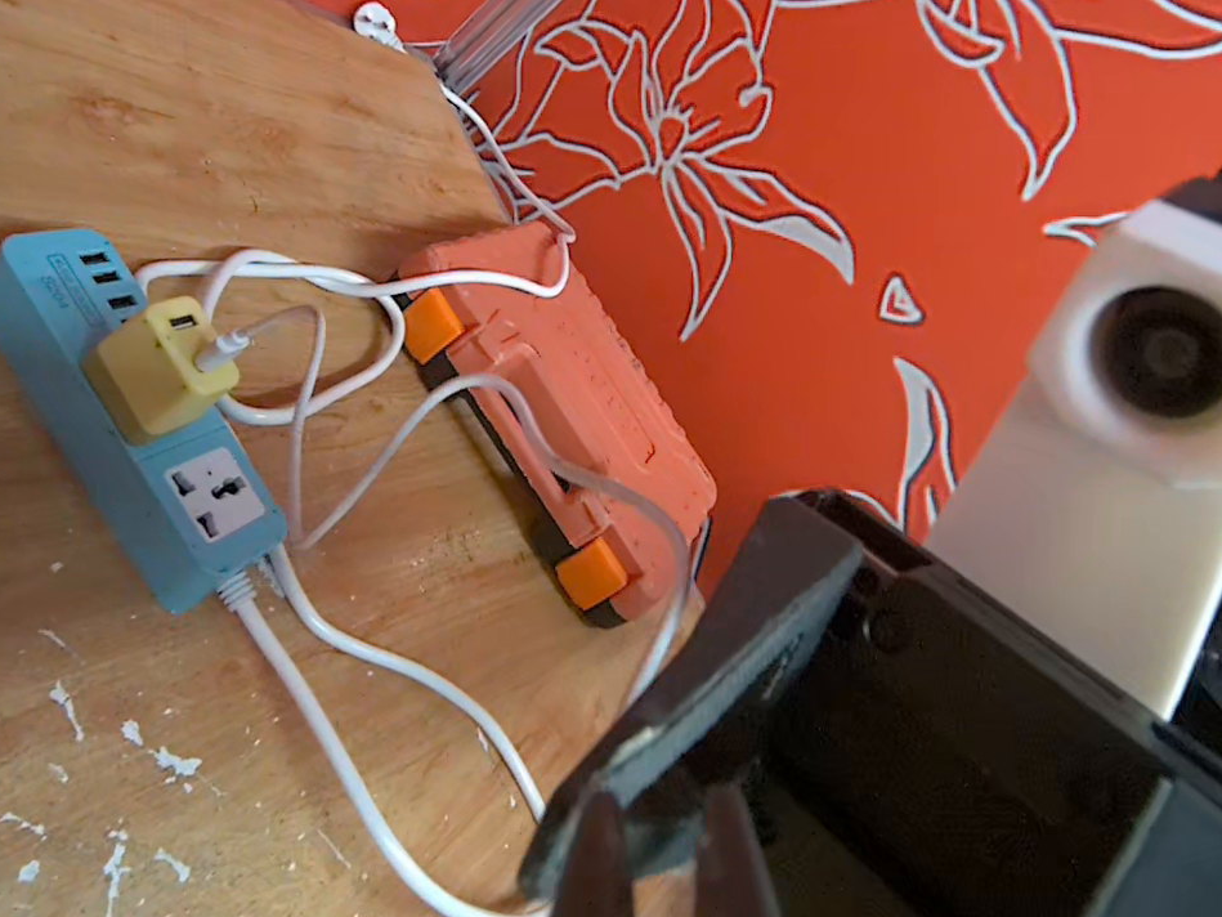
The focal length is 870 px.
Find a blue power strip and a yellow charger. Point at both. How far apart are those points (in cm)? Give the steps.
Blue power strip: pixel (177, 491), depth ≈ 36.0 cm
Yellow charger: pixel (151, 384), depth ≈ 33.9 cm
Offset in the image plane ≈ 4.3 cm
Depth offset = 36.0 - 33.9 = 2.1 cm
Straight-line distance = √(offset in the image plane² + depth offset²) = √(4.3² + 2.1²) = 4.8 cm
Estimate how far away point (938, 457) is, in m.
0.731
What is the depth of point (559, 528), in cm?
57.1
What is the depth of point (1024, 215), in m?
0.705
